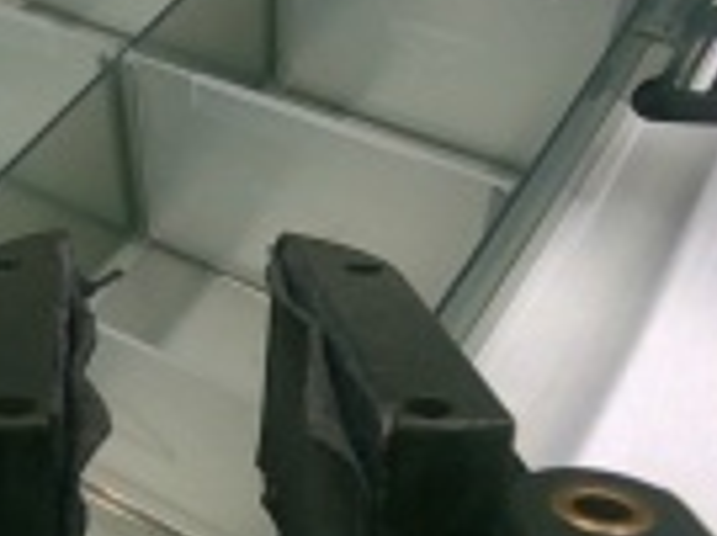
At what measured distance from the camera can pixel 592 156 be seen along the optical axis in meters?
0.225

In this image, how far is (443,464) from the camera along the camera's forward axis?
0.265ft

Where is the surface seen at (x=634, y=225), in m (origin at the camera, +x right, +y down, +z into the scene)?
(0.046, -0.007, 0.219)

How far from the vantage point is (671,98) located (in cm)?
20.0

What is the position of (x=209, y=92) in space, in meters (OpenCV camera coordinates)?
(-0.023, -0.026, 0.176)

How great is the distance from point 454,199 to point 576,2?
0.160ft

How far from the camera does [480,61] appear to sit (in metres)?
0.215

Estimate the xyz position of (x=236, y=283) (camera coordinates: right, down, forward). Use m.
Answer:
(-0.022, 0.003, 0.204)

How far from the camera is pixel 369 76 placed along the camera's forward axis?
22.8 cm

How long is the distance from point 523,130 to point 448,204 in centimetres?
5.6

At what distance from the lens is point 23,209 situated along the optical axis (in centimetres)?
17.0

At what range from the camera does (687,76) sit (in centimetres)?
20.3

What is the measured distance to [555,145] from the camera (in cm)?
17.0

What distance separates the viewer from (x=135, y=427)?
0.153 m

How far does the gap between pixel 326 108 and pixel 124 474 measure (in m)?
0.097
